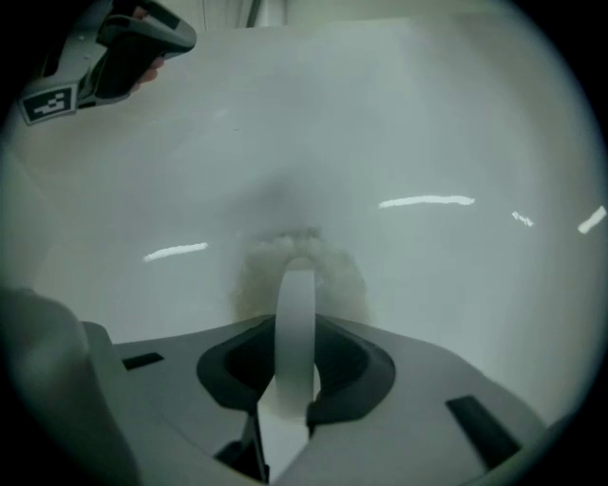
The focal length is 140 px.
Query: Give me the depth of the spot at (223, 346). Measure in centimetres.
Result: about 5.8 cm
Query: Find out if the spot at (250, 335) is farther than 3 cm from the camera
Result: yep
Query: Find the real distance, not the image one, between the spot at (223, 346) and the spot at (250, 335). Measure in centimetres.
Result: about 1.8 cm
